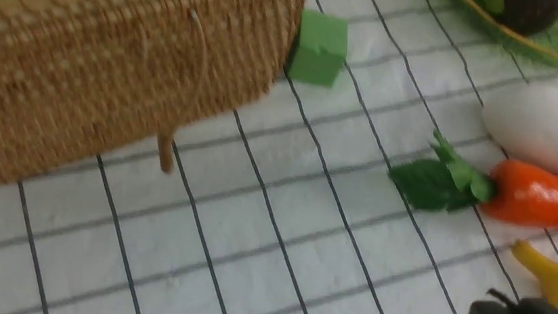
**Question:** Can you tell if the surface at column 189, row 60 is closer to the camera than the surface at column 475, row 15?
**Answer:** Yep

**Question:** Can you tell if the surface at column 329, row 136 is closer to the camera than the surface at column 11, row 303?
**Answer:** Nope

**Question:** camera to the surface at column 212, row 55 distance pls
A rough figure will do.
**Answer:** 355 mm

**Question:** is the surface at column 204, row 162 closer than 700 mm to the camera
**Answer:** Yep

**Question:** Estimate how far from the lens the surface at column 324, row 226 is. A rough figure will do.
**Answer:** 397 mm

